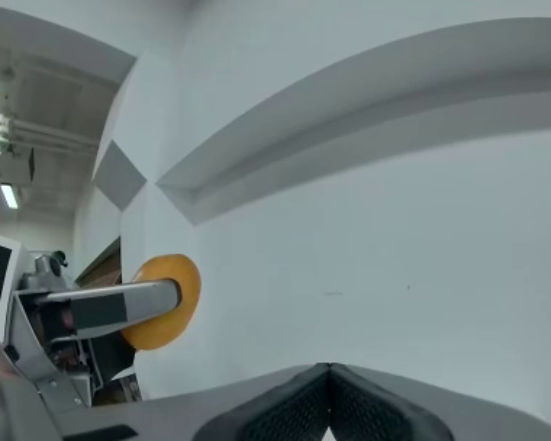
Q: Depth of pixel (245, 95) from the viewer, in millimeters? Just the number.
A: 529
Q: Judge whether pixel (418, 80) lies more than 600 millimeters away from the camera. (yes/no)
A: No
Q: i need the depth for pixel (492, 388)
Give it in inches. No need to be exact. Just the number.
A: 8
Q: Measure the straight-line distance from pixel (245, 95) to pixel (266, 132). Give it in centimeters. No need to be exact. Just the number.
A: 11
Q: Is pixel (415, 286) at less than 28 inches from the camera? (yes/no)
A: Yes
